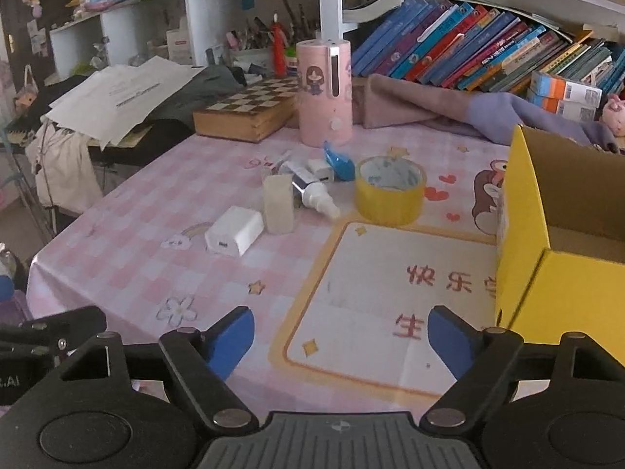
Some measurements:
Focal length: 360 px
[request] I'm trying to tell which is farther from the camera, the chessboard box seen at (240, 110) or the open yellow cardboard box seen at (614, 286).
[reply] the chessboard box
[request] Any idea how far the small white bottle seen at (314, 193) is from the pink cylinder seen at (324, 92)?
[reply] 18.8 cm
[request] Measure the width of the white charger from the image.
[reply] 6.2 cm
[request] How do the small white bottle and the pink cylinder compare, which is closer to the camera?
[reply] the small white bottle
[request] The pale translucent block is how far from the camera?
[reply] 37.4 cm
